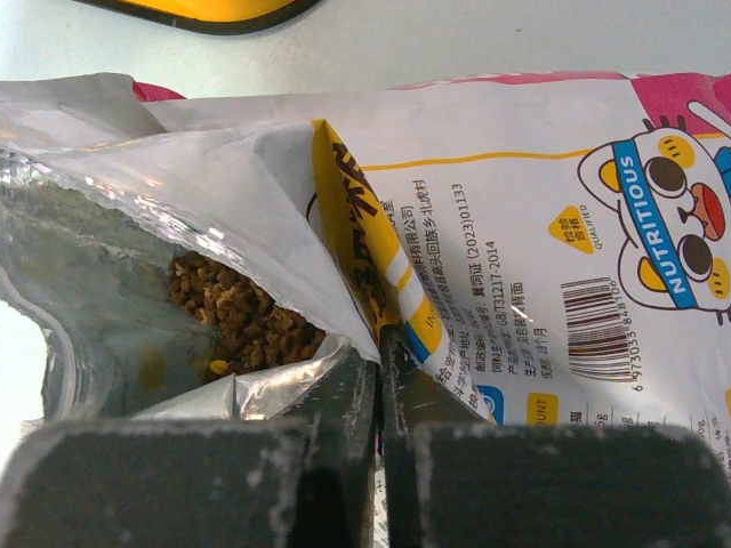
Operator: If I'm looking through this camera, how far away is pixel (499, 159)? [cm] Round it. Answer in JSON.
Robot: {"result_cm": 14}
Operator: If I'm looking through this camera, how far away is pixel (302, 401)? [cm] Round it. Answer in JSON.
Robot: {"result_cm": 9}
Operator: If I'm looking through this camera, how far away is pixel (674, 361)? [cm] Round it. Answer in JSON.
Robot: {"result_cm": 14}
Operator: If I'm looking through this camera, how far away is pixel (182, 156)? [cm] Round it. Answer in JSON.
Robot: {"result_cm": 10}
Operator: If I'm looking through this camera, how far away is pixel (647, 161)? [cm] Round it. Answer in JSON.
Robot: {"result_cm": 15}
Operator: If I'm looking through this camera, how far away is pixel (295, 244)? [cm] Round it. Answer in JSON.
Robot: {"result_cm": 10}
